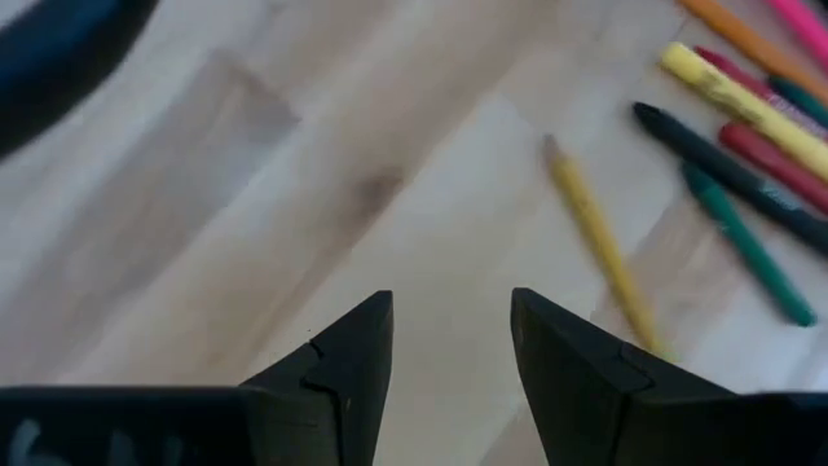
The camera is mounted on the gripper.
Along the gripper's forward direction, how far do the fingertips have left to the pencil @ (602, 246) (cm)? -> 5.7
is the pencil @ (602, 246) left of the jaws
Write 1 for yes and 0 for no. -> 0
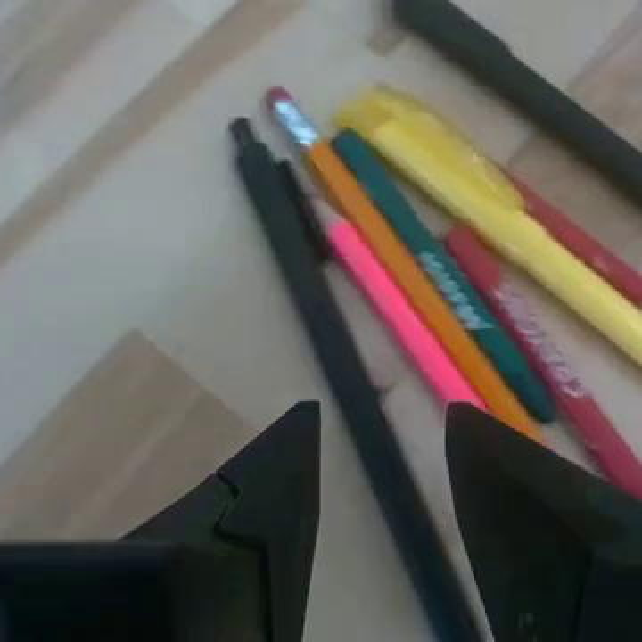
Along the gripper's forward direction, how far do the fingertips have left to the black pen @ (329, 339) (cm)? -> 3.1
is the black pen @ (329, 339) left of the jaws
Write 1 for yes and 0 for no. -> 1
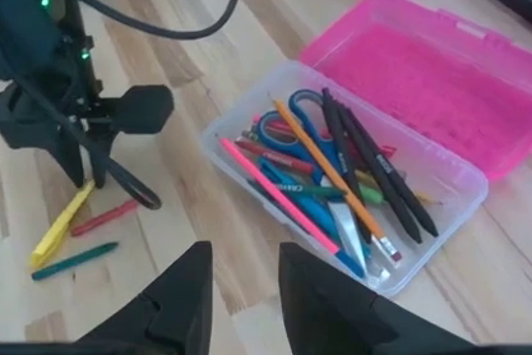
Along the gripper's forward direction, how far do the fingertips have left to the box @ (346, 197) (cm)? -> 22.8
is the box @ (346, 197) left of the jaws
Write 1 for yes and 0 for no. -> 0
